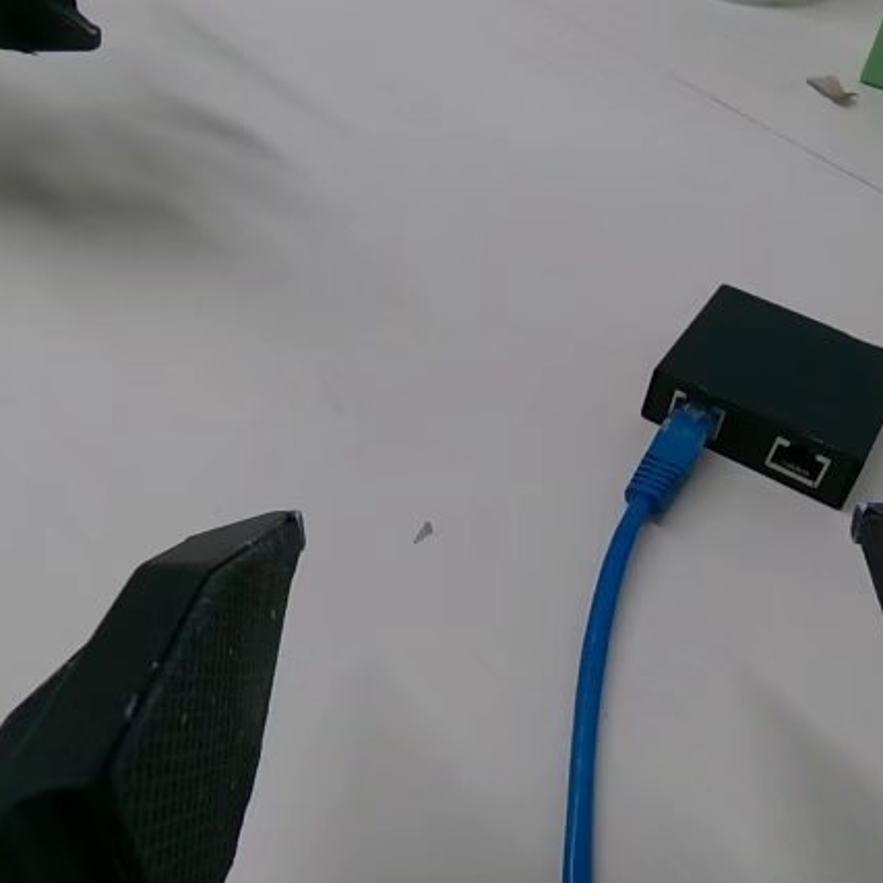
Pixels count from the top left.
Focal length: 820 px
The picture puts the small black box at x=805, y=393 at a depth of 19.4 cm.
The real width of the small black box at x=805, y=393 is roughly 5.1 cm.
